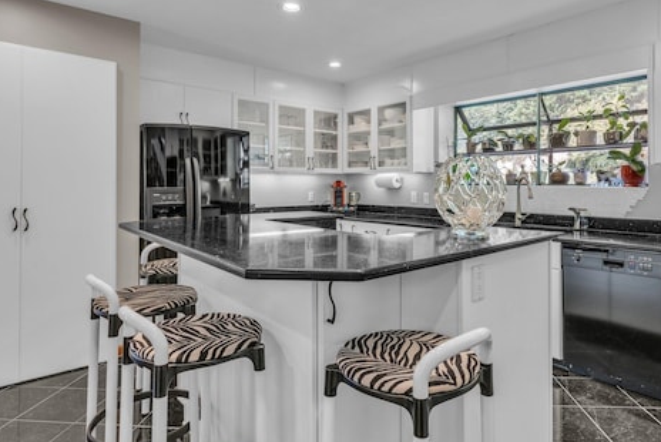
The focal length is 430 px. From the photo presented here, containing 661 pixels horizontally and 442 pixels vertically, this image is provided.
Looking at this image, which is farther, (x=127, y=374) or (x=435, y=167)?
(x=435, y=167)

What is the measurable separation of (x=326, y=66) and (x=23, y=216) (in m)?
3.04

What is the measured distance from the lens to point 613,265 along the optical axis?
2677 mm

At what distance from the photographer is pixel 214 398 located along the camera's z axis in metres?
2.11

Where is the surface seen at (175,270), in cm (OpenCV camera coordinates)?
(-85, 26, 249)

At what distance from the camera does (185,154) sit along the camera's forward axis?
363 cm

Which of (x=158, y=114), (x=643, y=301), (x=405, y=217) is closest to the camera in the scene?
(x=643, y=301)

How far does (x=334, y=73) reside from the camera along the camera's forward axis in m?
4.91

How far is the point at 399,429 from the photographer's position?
1.56 m

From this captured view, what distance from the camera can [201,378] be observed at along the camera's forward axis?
2194 mm

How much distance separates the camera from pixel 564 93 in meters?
3.57

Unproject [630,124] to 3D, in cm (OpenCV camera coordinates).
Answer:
(230, -74, 315)

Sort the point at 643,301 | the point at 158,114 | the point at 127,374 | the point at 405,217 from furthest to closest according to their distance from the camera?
1. the point at 405,217
2. the point at 158,114
3. the point at 643,301
4. the point at 127,374

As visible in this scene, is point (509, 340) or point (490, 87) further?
point (490, 87)

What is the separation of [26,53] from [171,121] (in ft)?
4.25

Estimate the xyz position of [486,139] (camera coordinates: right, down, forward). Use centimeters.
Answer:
(155, -82, 417)

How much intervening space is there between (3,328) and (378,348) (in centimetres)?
273

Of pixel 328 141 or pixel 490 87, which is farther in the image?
pixel 328 141

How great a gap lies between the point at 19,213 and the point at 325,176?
10.9 ft

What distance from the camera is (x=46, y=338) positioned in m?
3.08

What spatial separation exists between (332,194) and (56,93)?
3247 millimetres

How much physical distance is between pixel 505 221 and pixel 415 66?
72.9 inches

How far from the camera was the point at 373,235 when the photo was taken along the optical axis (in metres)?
1.91
